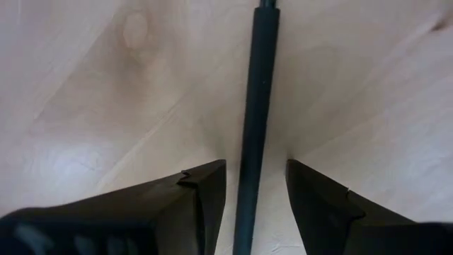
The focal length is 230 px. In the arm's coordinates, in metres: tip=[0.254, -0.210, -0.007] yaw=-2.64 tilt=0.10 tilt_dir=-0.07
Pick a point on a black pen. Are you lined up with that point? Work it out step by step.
Black pen: pixel (255, 85)
Where the gripper would land: (249, 169)
Offset right in the picture ≈ 0.002 m
Offset up in the picture ≈ 0.040 m
Picture right, in the arm's axes = (cos(yaw), sin(yaw)) = (cos(-2.64), sin(-2.64)) = (-0.877, -0.481)
Picture up, in the arm's axes = (-sin(yaw), cos(yaw)) = (0.481, -0.877)
Move = offset right · picture right + offset up · picture up = 0.002 · (-0.877, -0.481) + 0.040 · (0.481, -0.877) = (0.017, -0.036) m
Goal = tip + move = (0.254, -0.210) + (0.017, -0.036) = (0.271, -0.246) m
Distance to move = √(0.017² + (-0.036)²) = 0.040 m
Lined up (within 0.02 m)? 0.040 ≥ 0.02, so no
